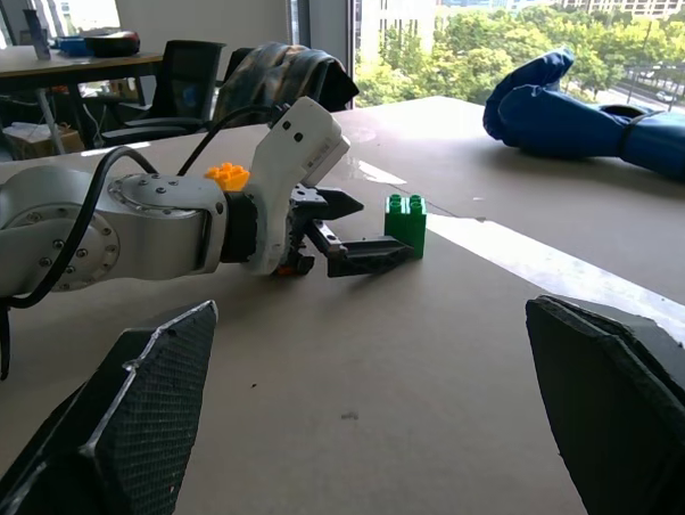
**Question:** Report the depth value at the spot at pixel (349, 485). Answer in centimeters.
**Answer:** 18.9 centimeters.

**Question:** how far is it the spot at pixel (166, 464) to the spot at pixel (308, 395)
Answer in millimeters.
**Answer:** 164 millimeters.

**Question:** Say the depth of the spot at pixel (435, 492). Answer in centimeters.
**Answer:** 18.6 centimeters.

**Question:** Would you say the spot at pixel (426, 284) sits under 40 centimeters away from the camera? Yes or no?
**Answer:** Yes.

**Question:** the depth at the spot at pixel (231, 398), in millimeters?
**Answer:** 231 millimeters.

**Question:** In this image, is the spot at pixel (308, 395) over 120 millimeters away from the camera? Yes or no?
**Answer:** Yes.

